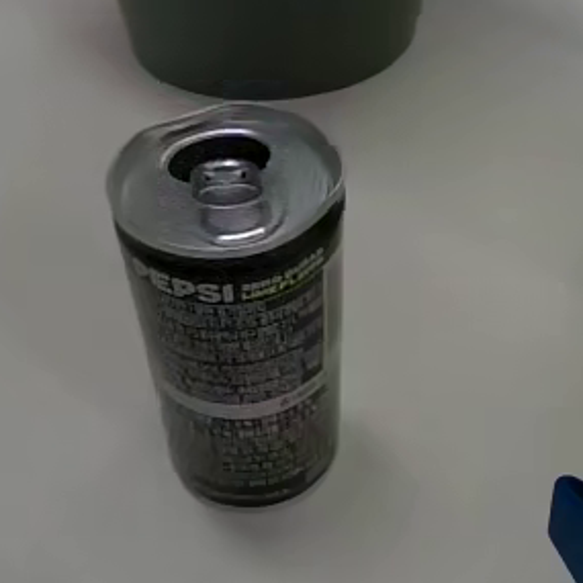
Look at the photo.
What's the actual width across the can seen at (230, 297) in meters? Just the number. 0.047
what is distance of the can seen at (230, 297) to the camera
In meters, please. Just the number. 0.165
